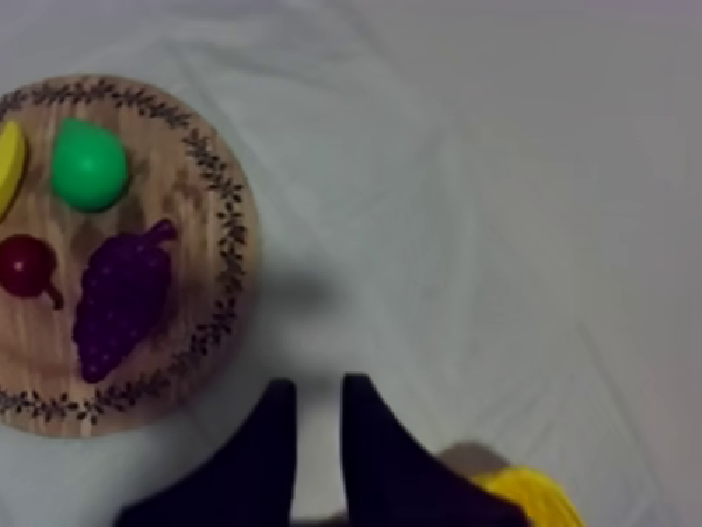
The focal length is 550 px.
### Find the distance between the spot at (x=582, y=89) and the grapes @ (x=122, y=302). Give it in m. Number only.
0.412

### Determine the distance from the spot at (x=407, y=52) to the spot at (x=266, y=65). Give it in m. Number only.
0.144

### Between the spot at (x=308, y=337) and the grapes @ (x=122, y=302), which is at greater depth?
spot at (x=308, y=337)

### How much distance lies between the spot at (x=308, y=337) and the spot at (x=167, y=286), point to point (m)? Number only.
0.120

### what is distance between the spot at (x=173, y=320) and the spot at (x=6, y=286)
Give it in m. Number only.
0.132

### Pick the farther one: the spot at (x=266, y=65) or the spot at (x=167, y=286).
spot at (x=266, y=65)

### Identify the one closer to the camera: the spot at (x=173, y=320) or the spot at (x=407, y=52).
spot at (x=173, y=320)

